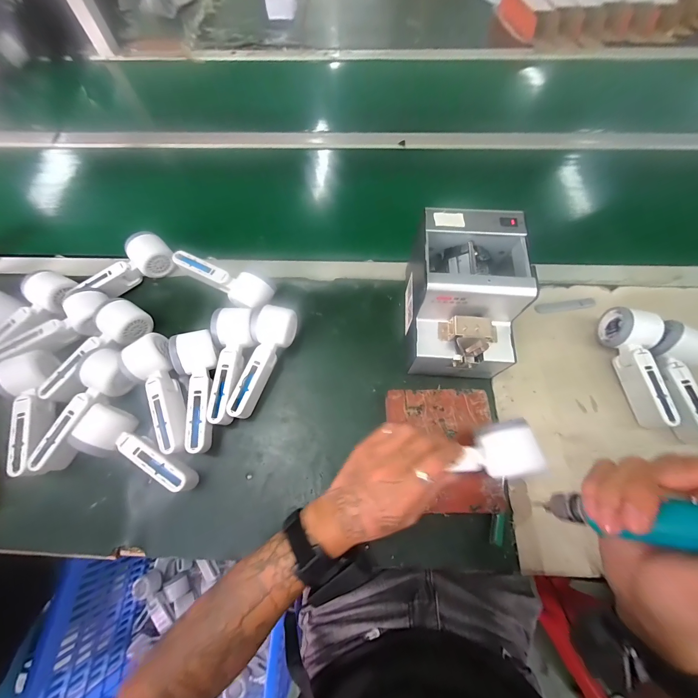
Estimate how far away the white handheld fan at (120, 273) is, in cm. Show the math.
Edge pixels: (67, 293), (170, 249)
Actual size ≈ 18.4 cm
Size in the image = √((170 − 67)² + (293 − 249)²) = 112 px
Focal length ≈ 300 px
Depth = focal length × actual size / size in the image = 300 × 18.4 / 112 = 49.3 cm
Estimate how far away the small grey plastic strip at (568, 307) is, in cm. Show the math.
Edge pixels: (534, 310), (595, 302)
Actual size ≈ 9.9 cm
Size in the image = √((595 − 534)² + (310 − 302)²) = 62 px
Depth = focal length × actual size / size in the image = 300 × 9.9 / 62 = 47.9 cm
